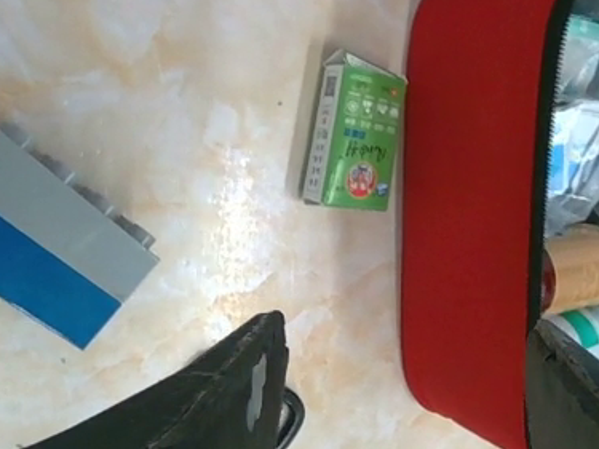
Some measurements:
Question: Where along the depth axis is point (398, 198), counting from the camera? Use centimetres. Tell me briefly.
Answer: The depth of point (398, 198) is 32.4 centimetres.

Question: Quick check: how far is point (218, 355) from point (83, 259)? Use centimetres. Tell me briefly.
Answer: Going straight from point (218, 355) to point (83, 259) covers 12.1 centimetres.

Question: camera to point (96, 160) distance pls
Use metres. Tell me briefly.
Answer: From the lens, point (96, 160) is about 0.256 metres away.

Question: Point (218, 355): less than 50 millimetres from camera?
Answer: no

